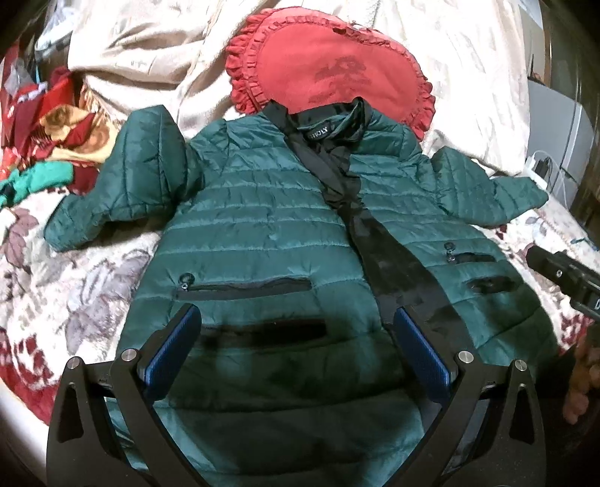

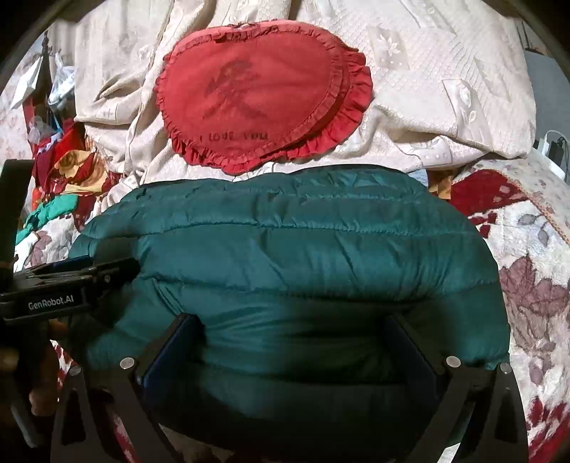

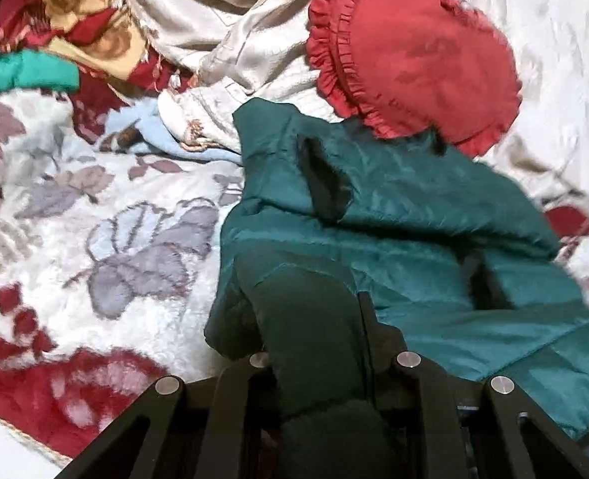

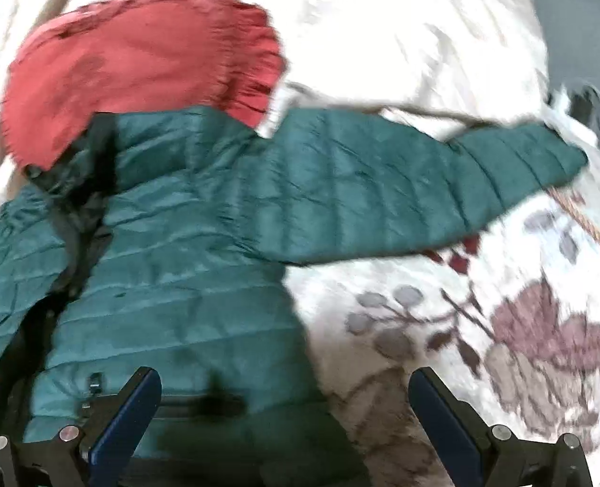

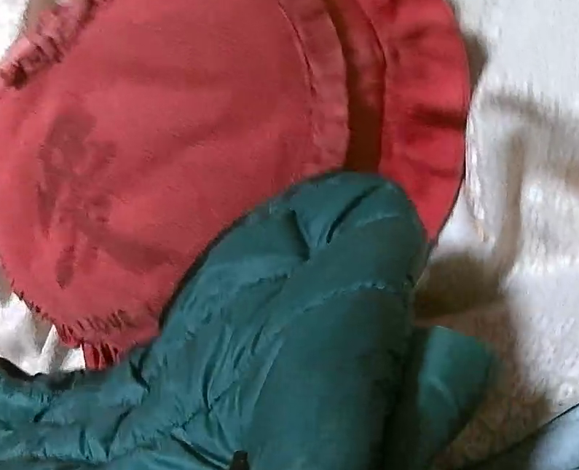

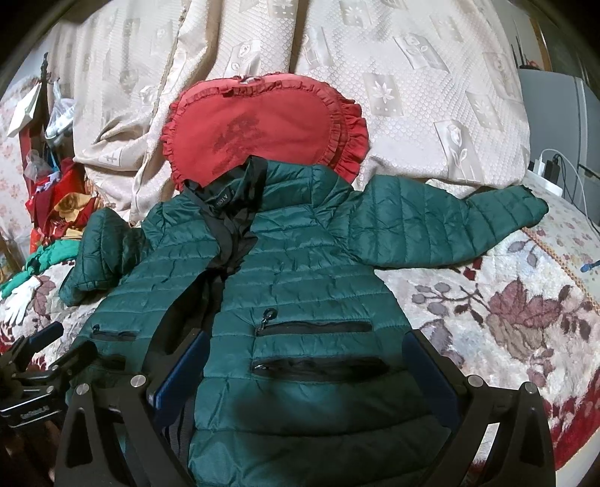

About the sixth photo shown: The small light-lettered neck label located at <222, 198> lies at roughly 408 mm from the camera.
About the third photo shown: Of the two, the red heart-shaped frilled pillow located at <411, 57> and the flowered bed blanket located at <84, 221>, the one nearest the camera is the flowered bed blanket.
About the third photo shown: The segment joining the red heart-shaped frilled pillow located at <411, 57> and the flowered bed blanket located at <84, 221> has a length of 493 mm.
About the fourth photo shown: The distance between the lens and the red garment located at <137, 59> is 258 mm.
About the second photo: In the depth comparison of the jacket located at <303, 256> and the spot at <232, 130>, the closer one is the jacket located at <303, 256>.
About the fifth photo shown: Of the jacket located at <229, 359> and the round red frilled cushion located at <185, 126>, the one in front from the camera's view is the jacket.
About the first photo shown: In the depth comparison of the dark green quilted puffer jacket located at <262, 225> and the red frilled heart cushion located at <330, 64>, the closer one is the dark green quilted puffer jacket.
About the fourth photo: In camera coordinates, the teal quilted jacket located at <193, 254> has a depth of 251 mm.
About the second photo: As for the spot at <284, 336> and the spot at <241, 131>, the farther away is the spot at <241, 131>.
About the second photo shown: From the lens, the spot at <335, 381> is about 84 mm away.
